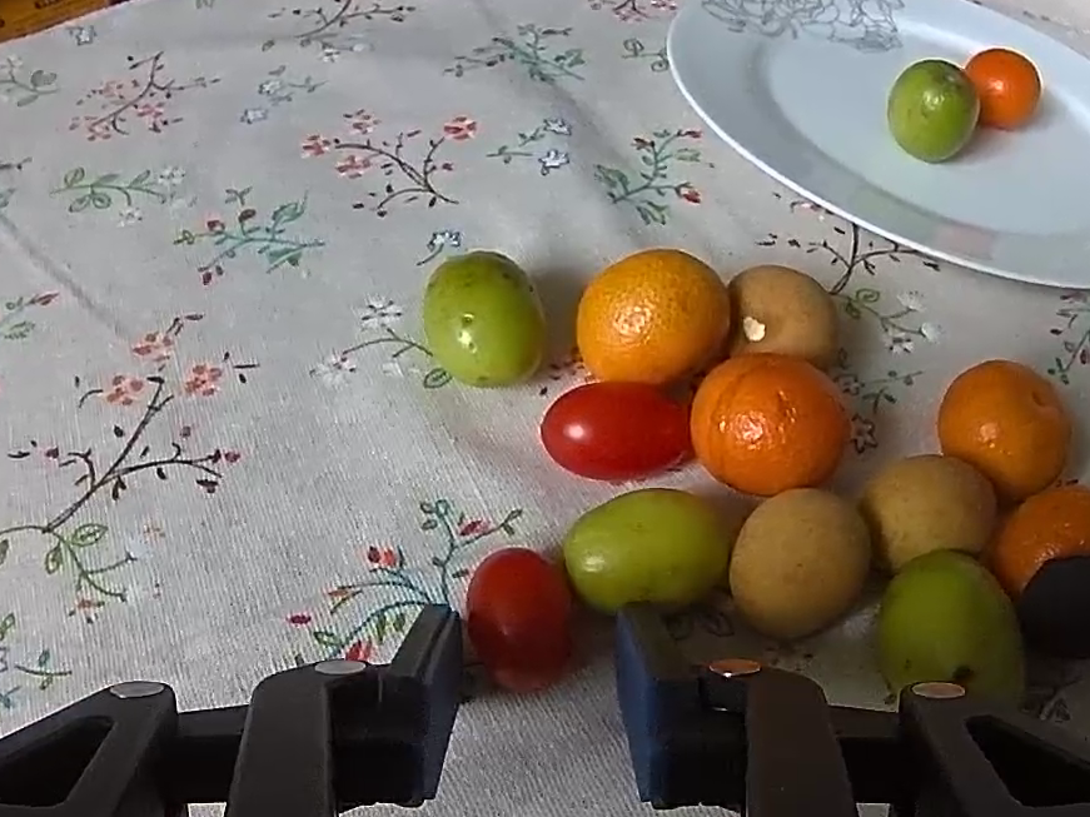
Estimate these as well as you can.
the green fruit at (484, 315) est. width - 2.7 cm
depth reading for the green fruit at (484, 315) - 20.1 cm
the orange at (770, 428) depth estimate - 17.7 cm
